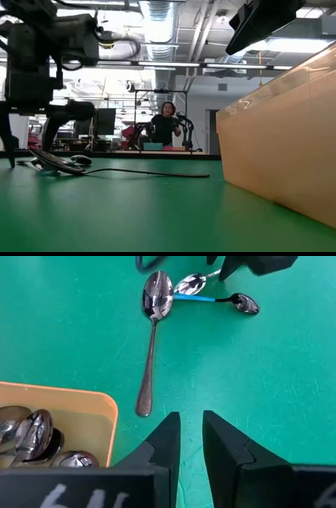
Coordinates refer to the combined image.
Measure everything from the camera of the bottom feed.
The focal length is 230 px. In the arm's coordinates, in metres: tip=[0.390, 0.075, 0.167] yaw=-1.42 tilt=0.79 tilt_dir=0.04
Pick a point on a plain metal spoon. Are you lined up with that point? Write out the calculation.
Plain metal spoon: at (157, 298)
Going straight down, the gripper lands at: (159, 459)
Gap right in the picture ≈ -0.009 m
Gap up in the picture ≈ 0.203 m
Picture right, in the arm's axes = (cos(yaw), sin(yaw)) = (cos(-1.42), sin(-1.42)) = (0.150, -0.989)
Picture up, in the arm's axes = (-sin(yaw), cos(yaw)) = (0.989, 0.150)
Move = gap right × picture right + gap up × picture up = -0.009 × (0.150, -0.989) + 0.203 × (0.989, 0.150) = (0.199, 0.039) m
Target = tip + move = (0.390, 0.075) + (0.199, 0.039) = (0.589, 0.114) m
Length of the move = √(0.199² + 0.039²) = 0.203 m
Lined up (within 0.02 m)? 0.203 ≥ 0.02, so no
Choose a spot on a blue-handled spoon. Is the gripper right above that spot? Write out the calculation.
Blue-handled spoon: at (214, 299)
Going straight down, the gripper lands at: (159, 459)
Gap right in the picture ≈ 0.082 m
Gap up in the picture ≈ 0.237 m
Picture right, in the arm's axes = (cos(yaw), sin(yaw)) = (cos(-1.42), sin(-1.42)) = (0.150, -0.989)
Picture up, in the arm's axes = (-sin(yaw), cos(yaw)) = (0.989, 0.150)
Move = gap right × picture right + gap up × picture up = 0.082 × (0.150, -0.989) + 0.237 × (0.989, 0.150) = (0.247, -0.046) m
Target = tip + move = (0.390, 0.075) + (0.247, -0.046) = (0.637, 0.029) m
Length of the move = √(0.247² + (-0.046)²) = 0.251 m
Lined up (within 0.02 m)? 0.251 ≥ 0.02, so no
